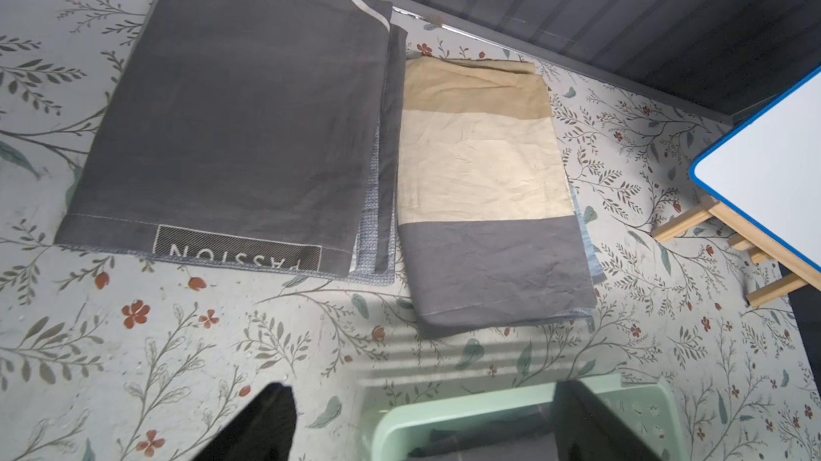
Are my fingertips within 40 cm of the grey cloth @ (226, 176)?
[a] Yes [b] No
[a]

